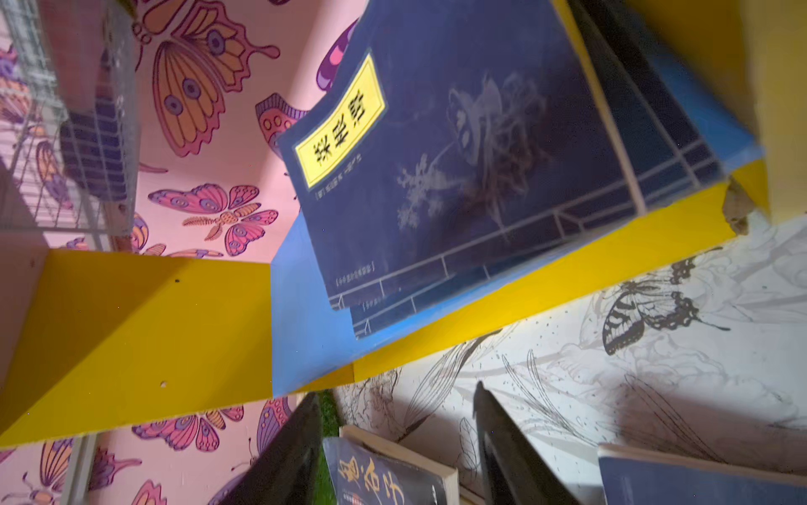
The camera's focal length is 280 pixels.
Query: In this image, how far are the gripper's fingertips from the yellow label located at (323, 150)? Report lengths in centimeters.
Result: 15.2 cm
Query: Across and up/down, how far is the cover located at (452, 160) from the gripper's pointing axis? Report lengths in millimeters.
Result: right by 25 mm, up by 64 mm
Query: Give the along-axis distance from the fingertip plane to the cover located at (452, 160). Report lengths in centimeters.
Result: 5.7 cm
